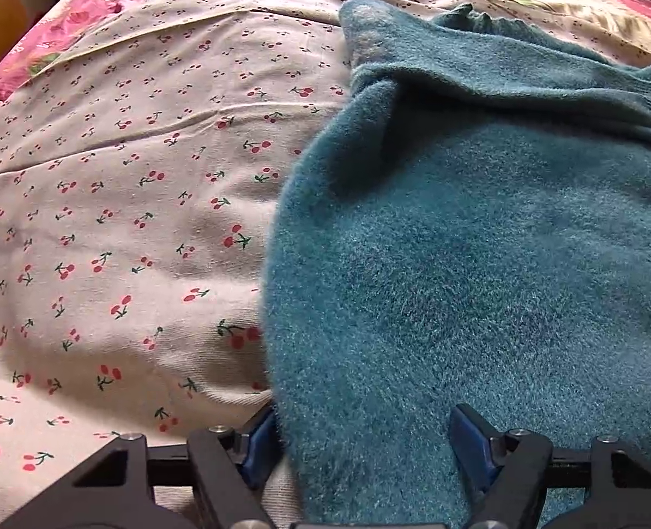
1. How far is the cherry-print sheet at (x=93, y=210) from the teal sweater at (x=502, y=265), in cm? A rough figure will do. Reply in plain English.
Taking depth into account, the cherry-print sheet at (x=93, y=210) and the teal sweater at (x=502, y=265) are 27 centimetres apart.
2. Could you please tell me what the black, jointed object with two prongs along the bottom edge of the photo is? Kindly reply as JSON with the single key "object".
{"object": "gripper"}
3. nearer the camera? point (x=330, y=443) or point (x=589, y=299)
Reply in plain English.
Of the two, point (x=330, y=443) and point (x=589, y=299), the one nearest the camera is point (x=330, y=443).
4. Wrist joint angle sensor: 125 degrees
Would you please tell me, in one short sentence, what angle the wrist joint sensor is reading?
The wrist joint sensor is reading 125 degrees.
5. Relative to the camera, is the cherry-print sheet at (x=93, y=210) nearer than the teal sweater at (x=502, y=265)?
no
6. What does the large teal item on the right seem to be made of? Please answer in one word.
Fabric
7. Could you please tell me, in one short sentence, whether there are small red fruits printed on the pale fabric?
Yes, the pale fabric is printed with small red fruits.
